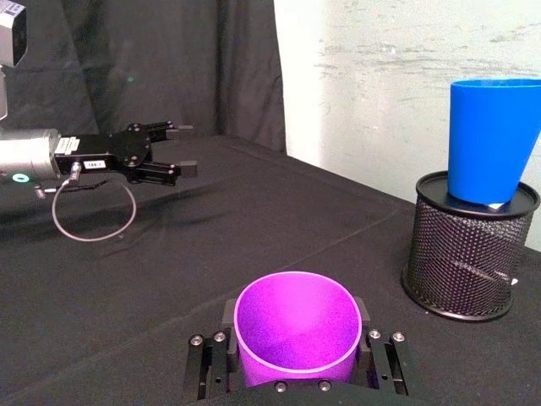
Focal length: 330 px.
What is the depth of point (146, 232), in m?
0.43
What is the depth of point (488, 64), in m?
0.58
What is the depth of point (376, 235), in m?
0.39
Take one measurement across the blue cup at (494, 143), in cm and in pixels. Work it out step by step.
True size ≈ 9.3 cm
Edge pixels: (494, 79), (494, 203)
Size in the image = 203 − 79 = 124 px
